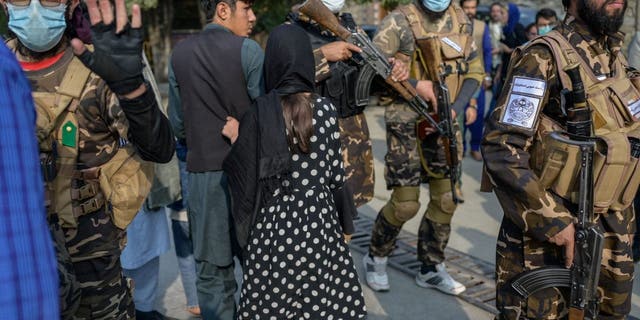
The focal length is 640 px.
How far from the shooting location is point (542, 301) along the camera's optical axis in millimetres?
2320

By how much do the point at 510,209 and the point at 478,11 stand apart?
11961mm

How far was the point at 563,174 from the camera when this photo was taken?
2.26 metres

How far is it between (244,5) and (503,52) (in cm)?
502

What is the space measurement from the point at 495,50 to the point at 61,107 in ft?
27.1

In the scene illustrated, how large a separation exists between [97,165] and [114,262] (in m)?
0.37

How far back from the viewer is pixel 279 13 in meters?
12.1

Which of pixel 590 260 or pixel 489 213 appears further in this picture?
pixel 489 213

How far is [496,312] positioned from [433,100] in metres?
1.31

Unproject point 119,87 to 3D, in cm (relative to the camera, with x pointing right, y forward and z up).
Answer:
(-56, 179, 20)

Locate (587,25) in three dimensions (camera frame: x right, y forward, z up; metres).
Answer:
(0.97, 2.32, 0.49)

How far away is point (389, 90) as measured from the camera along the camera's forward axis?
3891 mm

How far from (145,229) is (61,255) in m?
1.16

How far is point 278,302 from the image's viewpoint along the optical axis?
2.69 metres

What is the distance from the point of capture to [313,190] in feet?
8.85

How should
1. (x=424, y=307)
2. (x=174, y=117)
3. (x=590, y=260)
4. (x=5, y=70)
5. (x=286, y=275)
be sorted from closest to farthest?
(x=5, y=70) → (x=590, y=260) → (x=286, y=275) → (x=174, y=117) → (x=424, y=307)

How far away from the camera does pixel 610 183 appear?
225cm

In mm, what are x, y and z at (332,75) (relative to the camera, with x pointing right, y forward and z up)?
(69, 3553, 468)

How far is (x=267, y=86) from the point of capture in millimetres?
2855

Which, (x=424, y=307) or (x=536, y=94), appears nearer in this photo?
(x=536, y=94)

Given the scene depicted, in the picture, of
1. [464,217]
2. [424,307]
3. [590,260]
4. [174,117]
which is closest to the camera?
[590,260]

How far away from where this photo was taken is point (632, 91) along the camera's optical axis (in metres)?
2.30

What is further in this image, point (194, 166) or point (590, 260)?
point (194, 166)
